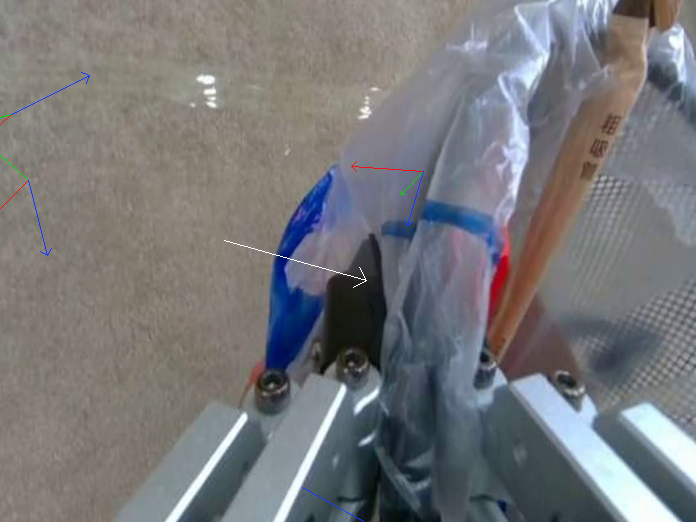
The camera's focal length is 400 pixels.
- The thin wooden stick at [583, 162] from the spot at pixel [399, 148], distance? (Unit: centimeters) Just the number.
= 6.2
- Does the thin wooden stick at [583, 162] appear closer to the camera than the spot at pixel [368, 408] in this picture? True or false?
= False.
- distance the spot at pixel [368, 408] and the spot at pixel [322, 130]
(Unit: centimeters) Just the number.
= 47.3
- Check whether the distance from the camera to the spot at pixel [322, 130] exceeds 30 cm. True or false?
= True.
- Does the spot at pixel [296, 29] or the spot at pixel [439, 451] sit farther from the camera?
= spot at pixel [296, 29]
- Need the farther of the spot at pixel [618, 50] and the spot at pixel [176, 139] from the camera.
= spot at pixel [176, 139]
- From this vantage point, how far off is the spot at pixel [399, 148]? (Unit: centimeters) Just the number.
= 11.2
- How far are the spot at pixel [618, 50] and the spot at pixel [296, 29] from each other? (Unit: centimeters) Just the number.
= 50.5
